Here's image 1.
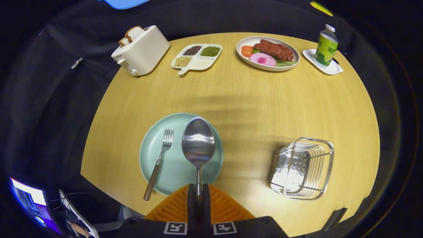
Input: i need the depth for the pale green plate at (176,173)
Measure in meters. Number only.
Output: 0.271
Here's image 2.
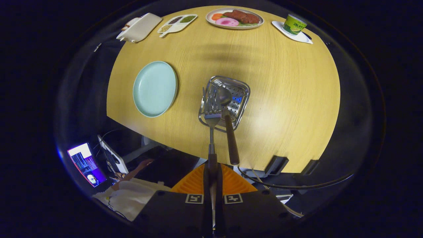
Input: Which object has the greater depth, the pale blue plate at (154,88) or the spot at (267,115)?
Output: pale blue plate at (154,88)
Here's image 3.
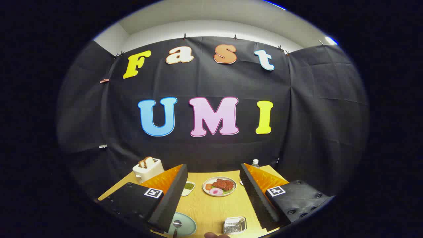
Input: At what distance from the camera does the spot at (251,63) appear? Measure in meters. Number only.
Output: 0.782
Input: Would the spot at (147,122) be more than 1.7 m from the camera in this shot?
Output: No
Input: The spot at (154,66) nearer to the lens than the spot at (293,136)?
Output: Yes
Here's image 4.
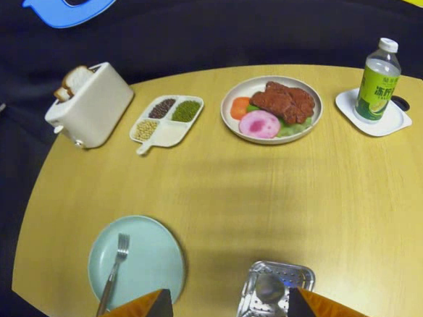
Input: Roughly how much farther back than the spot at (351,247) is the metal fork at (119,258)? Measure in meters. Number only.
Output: 0.090
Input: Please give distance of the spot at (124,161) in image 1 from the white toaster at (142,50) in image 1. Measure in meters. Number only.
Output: 0.425
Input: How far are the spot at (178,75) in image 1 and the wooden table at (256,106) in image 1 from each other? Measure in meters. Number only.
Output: 0.276
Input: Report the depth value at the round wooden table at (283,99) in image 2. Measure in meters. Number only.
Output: 0.241
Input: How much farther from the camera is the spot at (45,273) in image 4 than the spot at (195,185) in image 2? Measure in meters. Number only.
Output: 0.319
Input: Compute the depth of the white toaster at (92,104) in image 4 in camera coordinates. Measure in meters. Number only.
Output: 0.525
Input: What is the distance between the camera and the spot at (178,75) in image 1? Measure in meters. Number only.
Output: 0.427
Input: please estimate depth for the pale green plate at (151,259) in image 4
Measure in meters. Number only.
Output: 0.355
